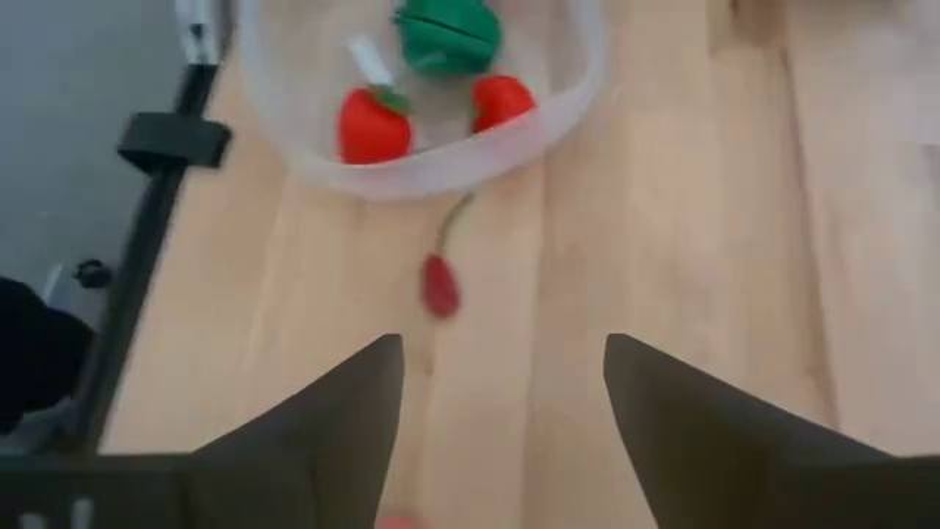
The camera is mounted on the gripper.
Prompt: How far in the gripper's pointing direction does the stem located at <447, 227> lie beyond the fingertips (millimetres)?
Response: Roughly 139 millimetres.

